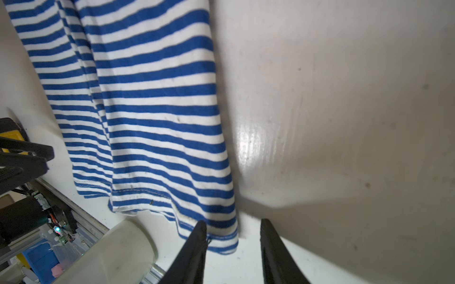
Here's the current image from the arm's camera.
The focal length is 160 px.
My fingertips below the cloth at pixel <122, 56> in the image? yes
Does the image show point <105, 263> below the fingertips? yes
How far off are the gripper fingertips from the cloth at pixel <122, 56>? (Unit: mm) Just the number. 120
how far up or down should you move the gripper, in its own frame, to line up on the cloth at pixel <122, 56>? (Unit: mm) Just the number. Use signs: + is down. -87
